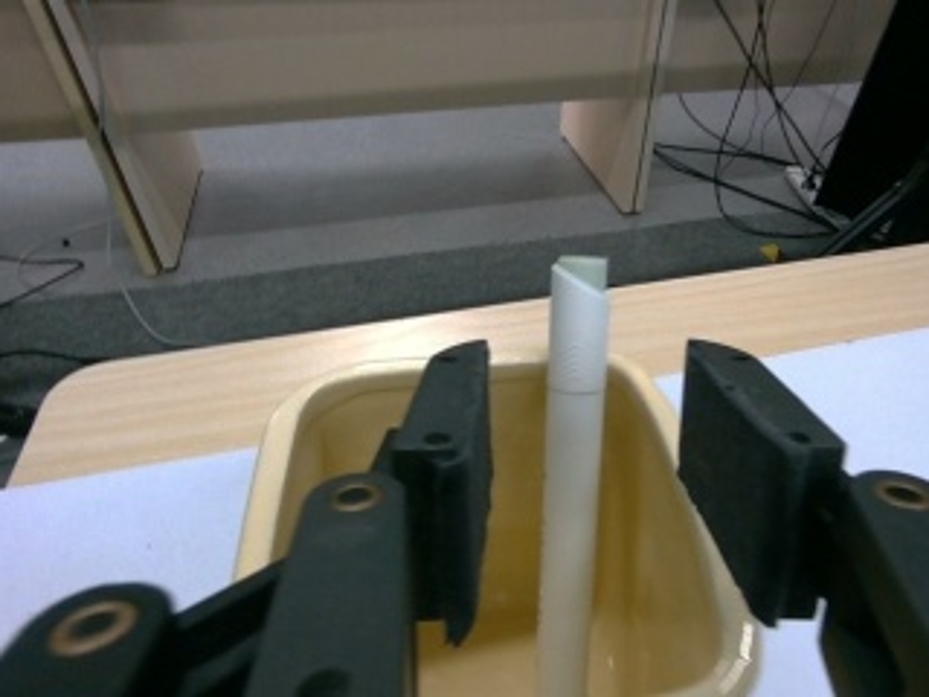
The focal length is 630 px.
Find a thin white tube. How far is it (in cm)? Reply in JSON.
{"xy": [564, 550], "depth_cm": 11.6}
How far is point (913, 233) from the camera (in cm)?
132.6
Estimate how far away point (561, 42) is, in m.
1.407
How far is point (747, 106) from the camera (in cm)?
176.3
